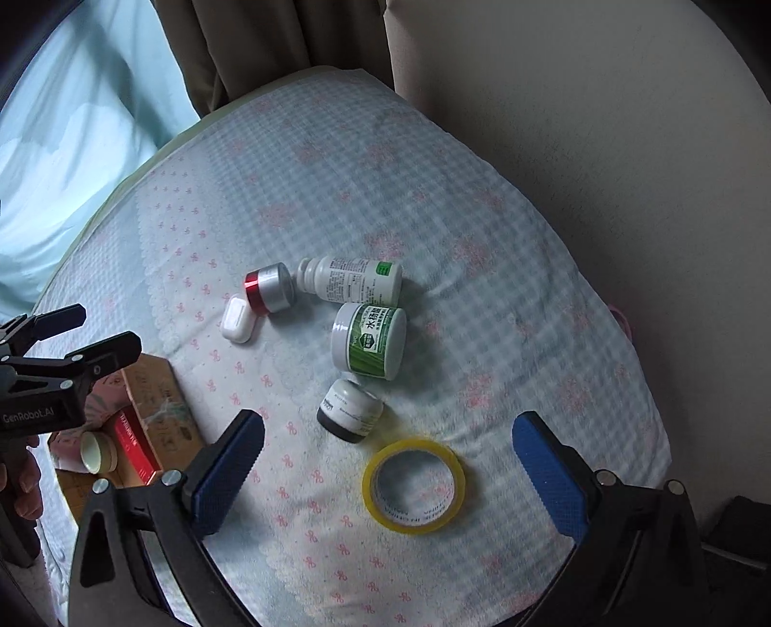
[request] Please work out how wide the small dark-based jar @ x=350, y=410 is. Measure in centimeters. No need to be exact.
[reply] 5 cm.
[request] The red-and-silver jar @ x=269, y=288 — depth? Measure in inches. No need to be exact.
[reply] 11 in.
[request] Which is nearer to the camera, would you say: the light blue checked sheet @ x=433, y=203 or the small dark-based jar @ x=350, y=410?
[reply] The small dark-based jar.
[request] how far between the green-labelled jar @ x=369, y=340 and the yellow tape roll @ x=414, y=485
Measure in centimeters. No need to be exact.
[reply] 16 cm.
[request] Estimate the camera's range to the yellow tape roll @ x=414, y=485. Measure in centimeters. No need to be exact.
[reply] 27 cm.
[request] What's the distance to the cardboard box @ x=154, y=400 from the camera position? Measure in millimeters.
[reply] 252 mm.
